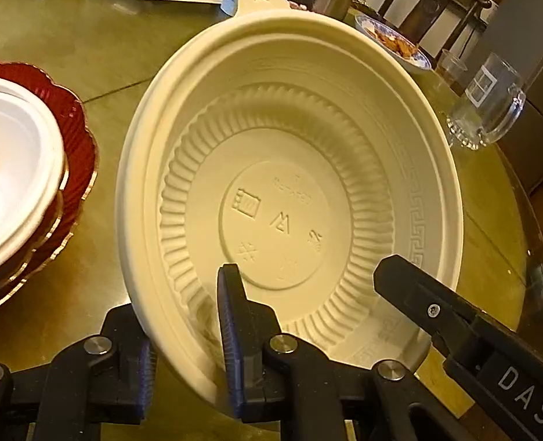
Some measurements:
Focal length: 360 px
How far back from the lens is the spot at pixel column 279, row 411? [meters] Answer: Estimated at 0.074 m.
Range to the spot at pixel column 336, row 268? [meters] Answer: 0.168 m or so.
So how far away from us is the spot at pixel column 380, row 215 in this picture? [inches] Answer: Approximately 6.8 in.
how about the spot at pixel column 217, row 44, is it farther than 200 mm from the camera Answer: No
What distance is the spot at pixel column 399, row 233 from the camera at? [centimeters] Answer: 16.9 cm, roughly.
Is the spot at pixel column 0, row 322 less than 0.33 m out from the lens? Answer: Yes
